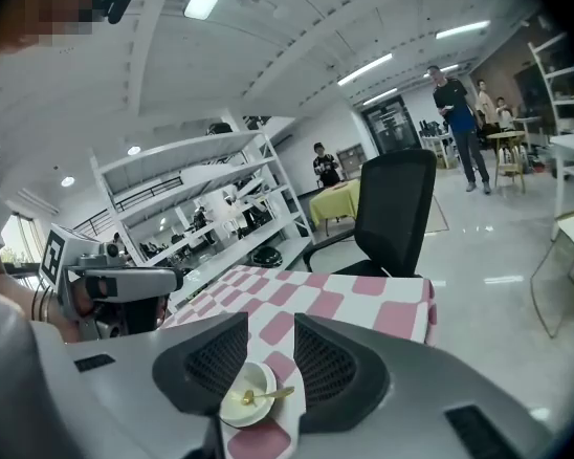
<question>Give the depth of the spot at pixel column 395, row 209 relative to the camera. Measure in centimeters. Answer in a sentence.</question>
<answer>The spot at pixel column 395, row 209 appears at a camera distance of 52.1 centimeters.</answer>
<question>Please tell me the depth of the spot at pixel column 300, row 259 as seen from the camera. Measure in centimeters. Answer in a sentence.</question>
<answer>The estimated depth of the spot at pixel column 300, row 259 from the camera is 220.2 centimeters.</answer>
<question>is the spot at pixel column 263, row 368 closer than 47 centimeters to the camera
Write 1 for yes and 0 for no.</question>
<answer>1</answer>
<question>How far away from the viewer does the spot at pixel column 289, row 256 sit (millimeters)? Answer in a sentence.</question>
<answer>The distance between the lens and the spot at pixel column 289, row 256 is 2104 millimeters.</answer>
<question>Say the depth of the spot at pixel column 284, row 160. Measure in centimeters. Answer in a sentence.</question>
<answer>The estimated depth of the spot at pixel column 284, row 160 from the camera is 597.4 centimeters.</answer>
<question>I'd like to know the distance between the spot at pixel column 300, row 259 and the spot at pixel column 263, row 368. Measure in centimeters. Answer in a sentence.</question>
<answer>From the spot at pixel column 300, row 259 to the spot at pixel column 263, row 368 it is 203.4 centimeters.</answer>
